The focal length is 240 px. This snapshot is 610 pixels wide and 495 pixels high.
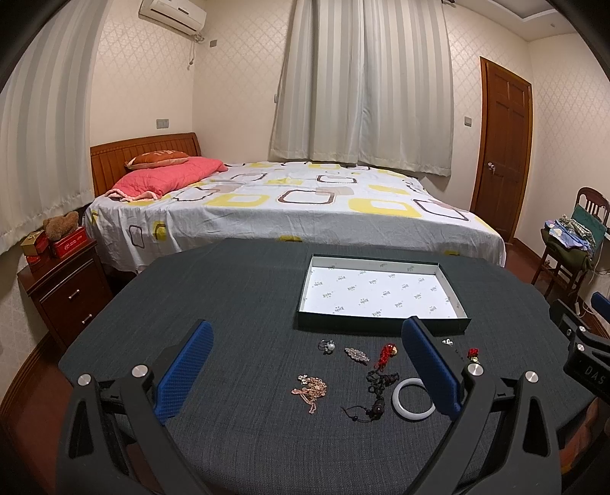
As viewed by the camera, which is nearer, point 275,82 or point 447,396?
point 447,396

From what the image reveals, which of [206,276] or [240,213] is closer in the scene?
[206,276]

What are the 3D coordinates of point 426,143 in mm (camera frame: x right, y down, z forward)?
(1050, -1000, 1707)

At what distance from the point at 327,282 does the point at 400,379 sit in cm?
27.4

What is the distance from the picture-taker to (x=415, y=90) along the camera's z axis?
1492 millimetres

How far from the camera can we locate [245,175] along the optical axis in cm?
145.6

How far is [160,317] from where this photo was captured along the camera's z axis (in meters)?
0.386

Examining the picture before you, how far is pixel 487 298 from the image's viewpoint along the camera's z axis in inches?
17.79

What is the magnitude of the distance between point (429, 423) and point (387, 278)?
355mm

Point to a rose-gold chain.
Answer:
[310,388]

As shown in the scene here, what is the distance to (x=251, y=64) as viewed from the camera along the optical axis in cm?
160.4

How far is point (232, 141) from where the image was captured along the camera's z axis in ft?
6.548

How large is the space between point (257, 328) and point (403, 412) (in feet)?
0.899

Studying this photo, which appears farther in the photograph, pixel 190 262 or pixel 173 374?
pixel 190 262

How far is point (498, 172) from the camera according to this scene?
66.62 inches

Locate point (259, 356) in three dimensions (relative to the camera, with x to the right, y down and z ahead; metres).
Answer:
(-0.076, 0.158, 0.334)

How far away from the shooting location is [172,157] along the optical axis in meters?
1.262

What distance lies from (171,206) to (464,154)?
240.1 cm
